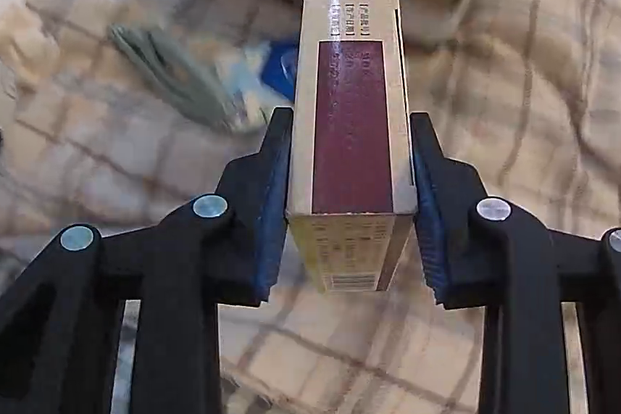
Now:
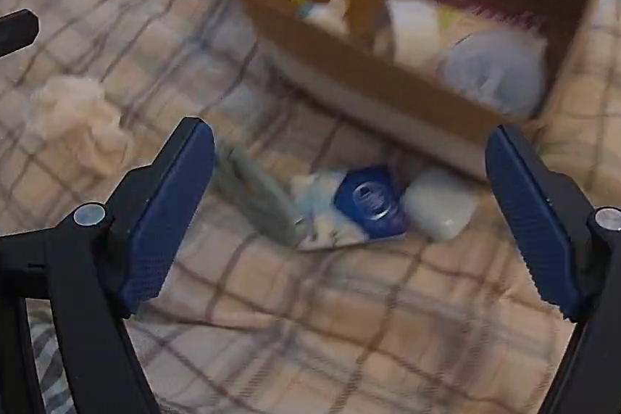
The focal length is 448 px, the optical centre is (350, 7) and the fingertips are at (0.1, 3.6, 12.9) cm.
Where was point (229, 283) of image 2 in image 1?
[163, 177]
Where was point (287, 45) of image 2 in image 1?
out of view
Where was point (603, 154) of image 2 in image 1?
[541, 14]
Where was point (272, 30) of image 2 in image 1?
out of view
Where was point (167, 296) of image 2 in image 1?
[103, 199]
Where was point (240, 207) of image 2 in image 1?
[167, 96]
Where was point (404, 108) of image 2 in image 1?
out of view
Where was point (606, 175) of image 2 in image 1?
[545, 36]
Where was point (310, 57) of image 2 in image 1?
out of view
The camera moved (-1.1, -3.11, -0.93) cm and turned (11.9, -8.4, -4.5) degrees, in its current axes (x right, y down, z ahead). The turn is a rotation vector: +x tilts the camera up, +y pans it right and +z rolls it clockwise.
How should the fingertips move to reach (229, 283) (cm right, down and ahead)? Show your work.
Same point in image 1: (163, 177)
Lens distortion: too large to triangulate
Depth ≈ 23.2 cm
Right of the camera ≈ -7.5 cm
Down from the camera ≈ 17.1 cm
From the fingertips = (right, down, depth) - fingertips = (-7.5, 17.1, 23.2) - (0.1, 3.6, 12.9) = (-7.6, 13.5, 10.3) cm
Between the fingers? no
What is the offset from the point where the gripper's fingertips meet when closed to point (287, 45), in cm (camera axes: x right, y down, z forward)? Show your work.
Same point in image 1: out of view, so can't triangulate
Depth ≈ 30.4 cm
Right of the camera = (x - centre x) * depth / focal length = (287 - 350) * 30.4 / 448 = -4.3 cm
Down from the camera = (y - centre y) * depth / focal length = (45 - 7) * 30.4 / 448 = 2.6 cm
From the fingertips = (right, down, depth) - fingertips = (-4.3, 2.6, 30.4) - (0.1, 3.6, 12.9) = (-4.4, -1.0, 17.5) cm
Between the fingers? no
